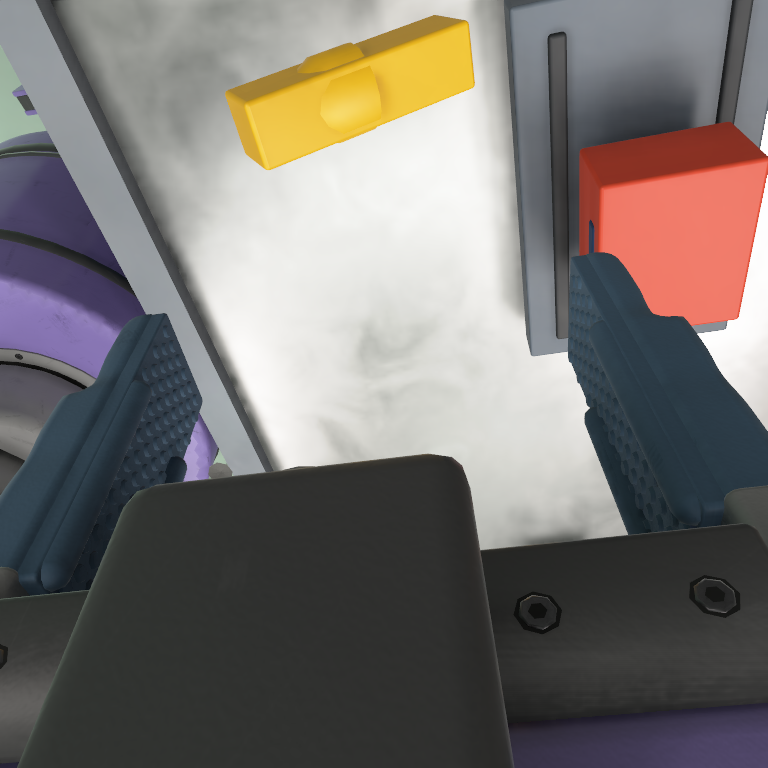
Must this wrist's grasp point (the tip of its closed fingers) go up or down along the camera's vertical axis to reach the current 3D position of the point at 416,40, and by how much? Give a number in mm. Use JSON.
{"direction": "up", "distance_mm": 130}

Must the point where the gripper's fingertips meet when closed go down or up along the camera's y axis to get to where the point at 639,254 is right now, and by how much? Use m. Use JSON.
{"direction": "up", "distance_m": 0.051}

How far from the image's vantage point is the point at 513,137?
367mm

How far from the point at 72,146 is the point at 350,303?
20.0cm

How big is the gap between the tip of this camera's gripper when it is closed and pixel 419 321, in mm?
322

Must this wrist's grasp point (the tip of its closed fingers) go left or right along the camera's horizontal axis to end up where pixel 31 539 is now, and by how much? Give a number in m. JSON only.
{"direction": "left", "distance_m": 0.052}

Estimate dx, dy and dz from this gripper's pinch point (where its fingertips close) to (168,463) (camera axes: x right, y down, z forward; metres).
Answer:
(-0.045, 0.030, -0.014)

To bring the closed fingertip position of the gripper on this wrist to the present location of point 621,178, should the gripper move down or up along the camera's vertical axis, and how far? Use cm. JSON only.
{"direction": "up", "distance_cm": 8.2}

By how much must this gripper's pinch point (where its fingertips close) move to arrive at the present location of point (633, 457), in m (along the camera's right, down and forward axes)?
(0.047, 0.025, -0.045)

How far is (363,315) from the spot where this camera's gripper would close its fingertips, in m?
0.319

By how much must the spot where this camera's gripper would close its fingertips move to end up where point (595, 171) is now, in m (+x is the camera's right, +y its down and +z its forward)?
(0.104, -0.089, 0.148)

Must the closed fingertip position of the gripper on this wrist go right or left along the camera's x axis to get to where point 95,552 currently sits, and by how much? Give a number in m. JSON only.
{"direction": "left", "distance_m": 0.047}

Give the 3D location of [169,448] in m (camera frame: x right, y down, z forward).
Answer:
(-0.048, 0.015, 0.145)

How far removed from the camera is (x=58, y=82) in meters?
0.355

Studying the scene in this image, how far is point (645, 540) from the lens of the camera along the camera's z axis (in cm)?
7.1

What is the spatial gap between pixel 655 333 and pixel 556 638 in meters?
0.070

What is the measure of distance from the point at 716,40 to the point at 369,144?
0.189m

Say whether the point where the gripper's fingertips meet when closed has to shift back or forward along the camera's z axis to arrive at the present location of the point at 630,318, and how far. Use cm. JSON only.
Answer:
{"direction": "back", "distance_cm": 3.7}

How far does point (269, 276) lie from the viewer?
17.86 inches

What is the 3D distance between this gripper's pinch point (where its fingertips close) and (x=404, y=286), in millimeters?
305
